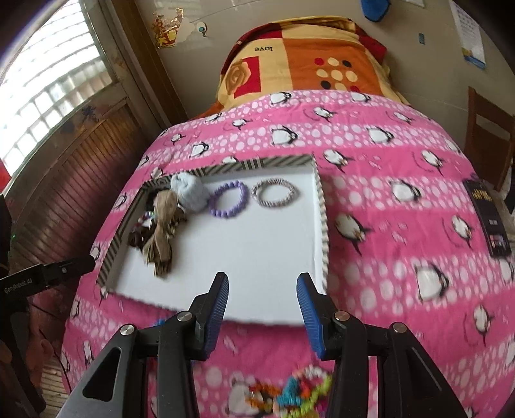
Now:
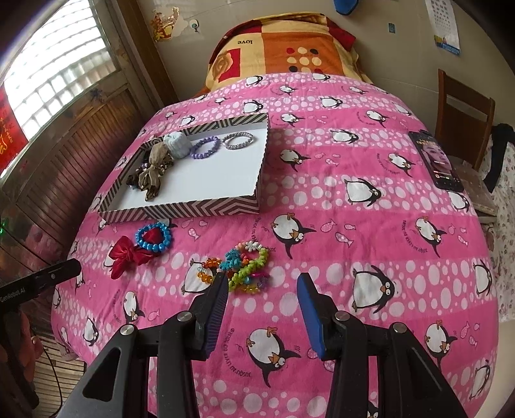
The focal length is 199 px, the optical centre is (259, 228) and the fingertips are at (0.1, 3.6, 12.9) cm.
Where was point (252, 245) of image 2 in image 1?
[313, 371]
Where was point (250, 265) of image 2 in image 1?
[313, 398]
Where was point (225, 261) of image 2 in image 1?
[283, 395]
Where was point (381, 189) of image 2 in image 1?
[449, 275]
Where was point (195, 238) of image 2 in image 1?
[235, 352]
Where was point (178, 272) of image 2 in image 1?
[217, 390]
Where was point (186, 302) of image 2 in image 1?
out of view
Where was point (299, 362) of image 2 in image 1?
out of view
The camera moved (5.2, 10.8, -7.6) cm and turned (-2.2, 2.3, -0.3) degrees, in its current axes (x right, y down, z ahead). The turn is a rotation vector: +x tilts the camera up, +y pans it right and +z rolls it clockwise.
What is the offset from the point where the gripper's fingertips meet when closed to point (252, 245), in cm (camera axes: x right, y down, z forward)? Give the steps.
In image 1: (313, 371)
Lens distortion: too large to triangulate
Depth ≈ 22.4 cm
Right of the camera = (x − centre x) × depth ÷ focal length = (252 − 259) × 22.4 ÷ 199 = -0.8 cm
Down from the camera = (y − centre y) × depth ÷ focal length = (245 − 228) × 22.4 ÷ 199 = 1.9 cm
From the fingertips = (right, down, depth) − fingertips = (-0.8, 1.9, 22.4) − (0.1, 3.6, 12.9) = (-0.9, -1.7, 9.5) cm
Would closing now pinch that exact spot? no
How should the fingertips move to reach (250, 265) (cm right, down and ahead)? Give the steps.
In image 1: (313, 398)
Lens distortion: too large to triangulate
Depth ≈ 20.4 cm
Right of the camera = (x − centre x) × depth ÷ focal length = (250 − 259) × 20.4 ÷ 199 = -0.9 cm
Down from the camera = (y − centre y) × depth ÷ focal length = (265 − 228) × 20.4 ÷ 199 = 3.8 cm
From the fingertips = (right, down, depth) − fingertips = (-0.9, 3.8, 20.4) − (0.1, 3.6, 12.9) = (-1.0, 0.2, 7.5) cm
Would closing now pinch that exact spot? no
